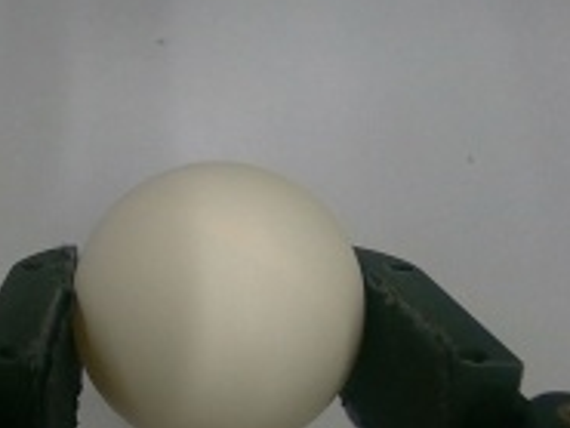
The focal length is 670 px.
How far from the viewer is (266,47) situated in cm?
16.8

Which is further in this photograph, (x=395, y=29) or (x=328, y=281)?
(x=395, y=29)

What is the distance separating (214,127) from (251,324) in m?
0.086

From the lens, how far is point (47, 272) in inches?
3.51

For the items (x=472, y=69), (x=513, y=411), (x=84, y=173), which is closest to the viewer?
(x=513, y=411)

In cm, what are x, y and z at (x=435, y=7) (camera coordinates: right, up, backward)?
(3.6, 5.1, -17.8)

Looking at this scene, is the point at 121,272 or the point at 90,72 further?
the point at 90,72

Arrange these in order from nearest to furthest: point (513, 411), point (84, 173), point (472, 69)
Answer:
point (513, 411) < point (84, 173) < point (472, 69)

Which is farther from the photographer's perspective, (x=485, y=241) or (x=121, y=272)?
(x=485, y=241)

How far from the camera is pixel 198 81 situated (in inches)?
6.38

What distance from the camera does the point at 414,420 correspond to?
80 millimetres

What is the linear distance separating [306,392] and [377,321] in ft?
0.047

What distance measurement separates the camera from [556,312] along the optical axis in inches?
6.07

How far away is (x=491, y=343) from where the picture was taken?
0.079 meters

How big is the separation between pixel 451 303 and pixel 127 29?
0.112 m

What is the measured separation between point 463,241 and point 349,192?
0.027 m

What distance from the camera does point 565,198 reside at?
0.164 meters

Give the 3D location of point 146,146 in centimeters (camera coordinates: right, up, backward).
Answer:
(-3.3, 1.6, -15.4)

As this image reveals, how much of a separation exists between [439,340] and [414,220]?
81 millimetres

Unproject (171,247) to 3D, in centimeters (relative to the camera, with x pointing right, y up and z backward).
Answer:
(-1.4, -0.4, -8.2)

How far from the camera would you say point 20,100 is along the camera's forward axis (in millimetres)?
154

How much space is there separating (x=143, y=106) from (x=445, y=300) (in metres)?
0.094

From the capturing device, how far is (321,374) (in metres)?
0.085
